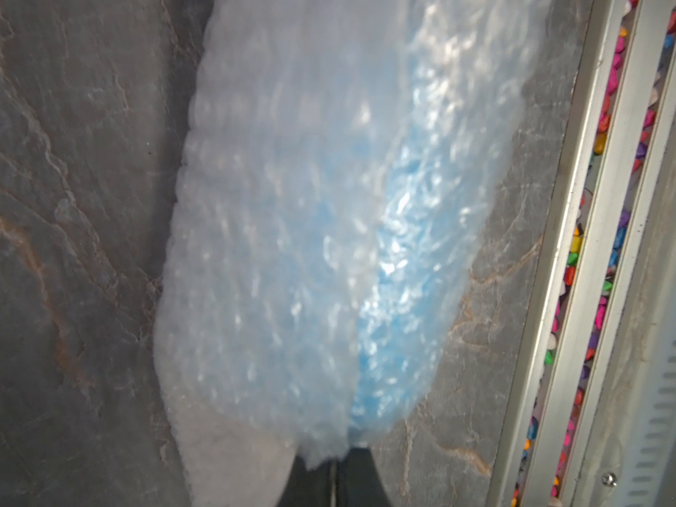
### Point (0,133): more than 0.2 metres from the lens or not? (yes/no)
no

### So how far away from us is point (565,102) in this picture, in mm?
Close to 153 millimetres.

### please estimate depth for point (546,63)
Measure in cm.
The depth is 14.7 centimetres.

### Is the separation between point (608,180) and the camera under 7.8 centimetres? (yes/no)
no

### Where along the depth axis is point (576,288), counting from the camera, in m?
Approximately 0.181 metres.

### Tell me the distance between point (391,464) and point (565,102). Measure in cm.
Best guess: 21.3 centimetres.

